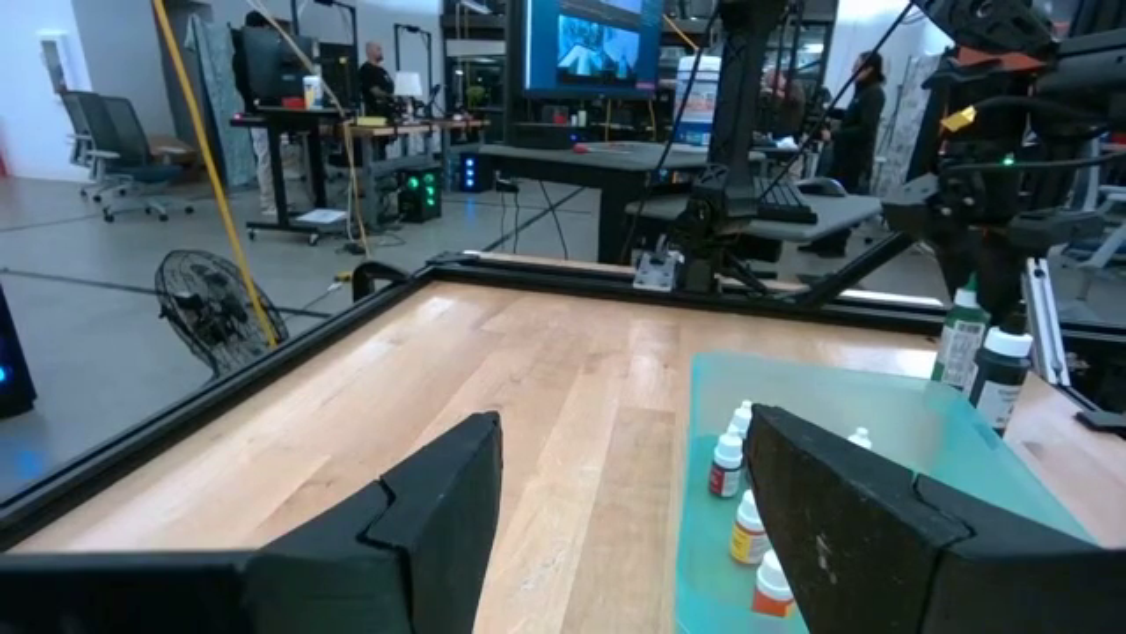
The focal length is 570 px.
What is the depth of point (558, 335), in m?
0.642
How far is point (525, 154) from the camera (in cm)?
125.8
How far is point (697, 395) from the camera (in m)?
0.436
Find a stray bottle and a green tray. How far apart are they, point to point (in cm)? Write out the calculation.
Stray bottle: at (729, 448), depth ≈ 37.4 cm
Green tray: at (928, 432), depth ≈ 42.0 cm
Offset across the image ≈ 16.2 cm
Depth offset = 42.0 - 37.4 = 4.6 cm
Total distance = √(offset across the image² + depth offset²) = √(16.2² + 4.6²) = 16.8 cm
